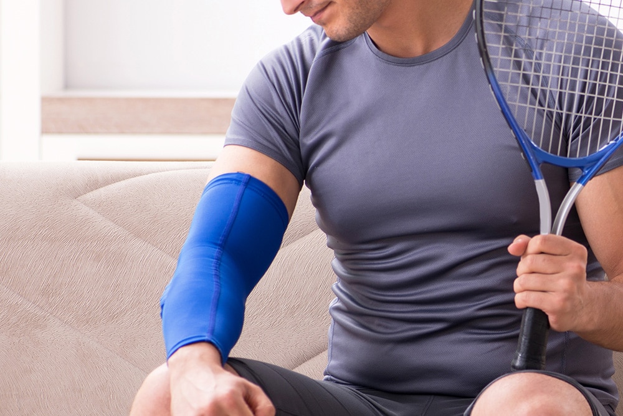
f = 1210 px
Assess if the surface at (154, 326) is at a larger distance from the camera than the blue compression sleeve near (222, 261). yes
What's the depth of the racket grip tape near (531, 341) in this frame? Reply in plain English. The distance from the camera to the racket grip tape near (531, 341) is 1.33 m.
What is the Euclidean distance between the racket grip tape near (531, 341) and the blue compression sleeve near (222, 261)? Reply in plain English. Going straight from the racket grip tape near (531, 341) to the blue compression sleeve near (222, 261) covers 0.39 m.
